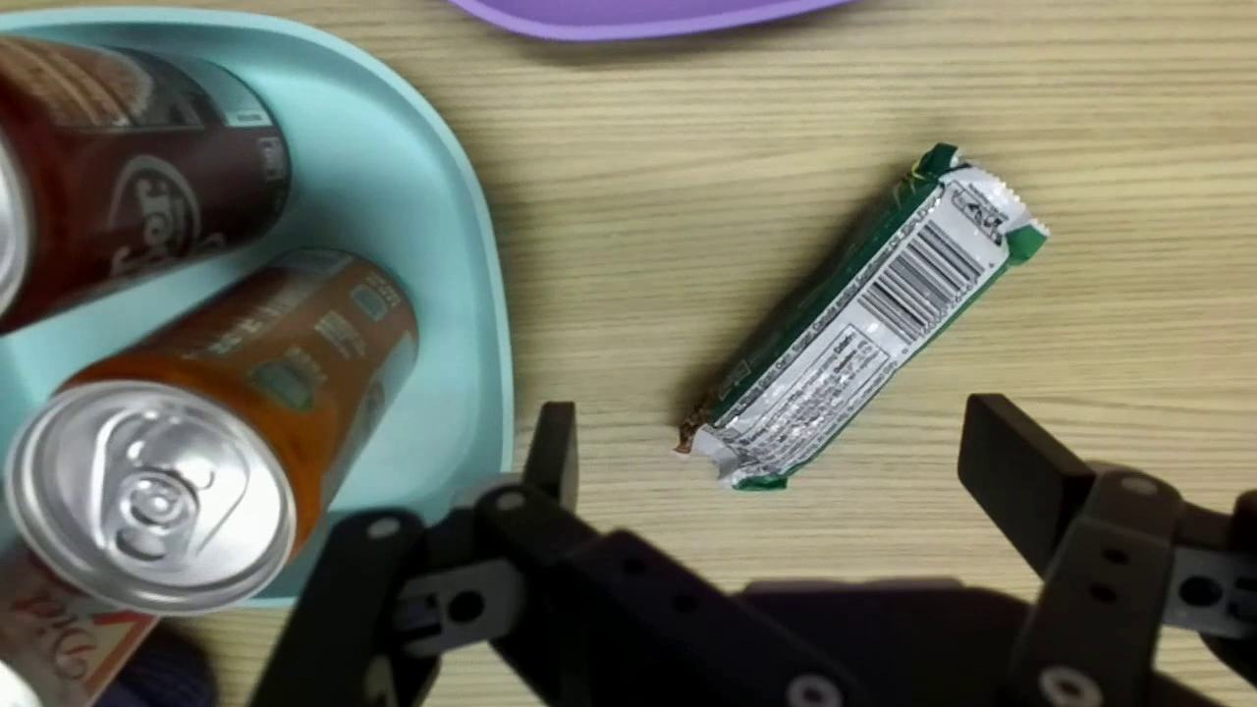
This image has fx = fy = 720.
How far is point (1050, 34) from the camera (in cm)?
22.4
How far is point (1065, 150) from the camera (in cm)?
23.7
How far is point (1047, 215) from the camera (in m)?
0.245
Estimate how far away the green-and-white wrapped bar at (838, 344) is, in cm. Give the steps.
True size ≈ 12.8 cm
Edge pixels: (716, 467), (1002, 182)
Size in pixels = sqrt((1002 - 716)^2 + (467 - 182)^2) = 404 px
Distance from the camera = focal length * true size / size in pixels = 720 * 12.8 / 404 = 22.8 cm
